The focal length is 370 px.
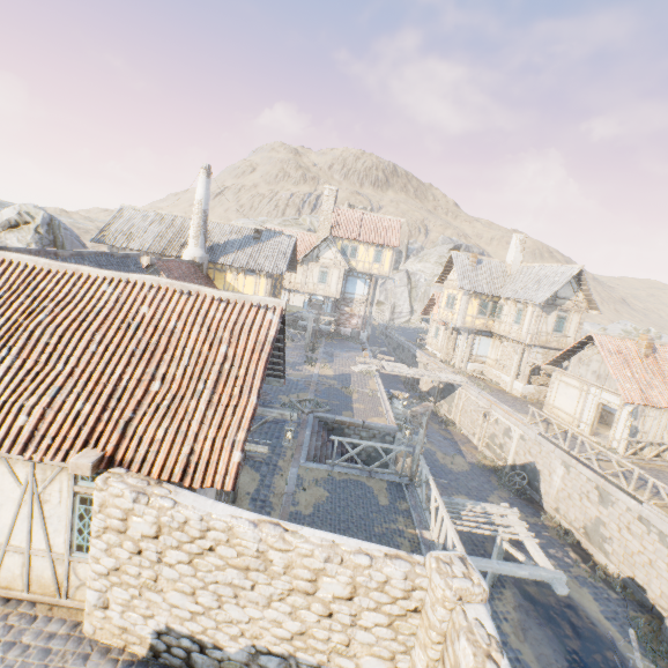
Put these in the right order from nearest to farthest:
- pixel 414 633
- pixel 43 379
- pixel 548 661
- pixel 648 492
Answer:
pixel 414 633 → pixel 43 379 → pixel 548 661 → pixel 648 492

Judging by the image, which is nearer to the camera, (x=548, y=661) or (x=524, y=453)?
(x=548, y=661)

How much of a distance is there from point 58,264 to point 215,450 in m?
6.13

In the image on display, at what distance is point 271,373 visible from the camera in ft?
39.5

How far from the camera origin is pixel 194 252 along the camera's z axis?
24880mm

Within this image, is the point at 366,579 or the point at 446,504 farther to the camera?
the point at 446,504

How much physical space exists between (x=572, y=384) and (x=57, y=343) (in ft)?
84.2

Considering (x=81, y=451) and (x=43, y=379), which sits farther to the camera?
(x=43, y=379)

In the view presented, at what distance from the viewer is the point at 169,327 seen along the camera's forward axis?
327 inches

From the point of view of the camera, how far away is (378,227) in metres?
37.2

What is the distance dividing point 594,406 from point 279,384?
19.1m

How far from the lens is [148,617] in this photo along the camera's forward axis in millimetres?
6383

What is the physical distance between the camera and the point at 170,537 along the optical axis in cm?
606

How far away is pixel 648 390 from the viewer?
19385mm

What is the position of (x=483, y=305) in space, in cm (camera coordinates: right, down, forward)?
(1239, -237, 3045)

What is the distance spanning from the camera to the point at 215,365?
25.9ft

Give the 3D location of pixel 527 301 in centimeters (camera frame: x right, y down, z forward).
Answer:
(1404, -241, 2666)

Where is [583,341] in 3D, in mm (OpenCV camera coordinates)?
(14603, 417, 21591)

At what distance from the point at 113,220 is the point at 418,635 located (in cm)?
3064

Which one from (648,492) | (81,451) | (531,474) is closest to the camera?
(81,451)

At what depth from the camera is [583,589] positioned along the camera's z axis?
14274 mm

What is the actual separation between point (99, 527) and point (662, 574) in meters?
18.5

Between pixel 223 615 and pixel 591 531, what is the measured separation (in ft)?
57.3
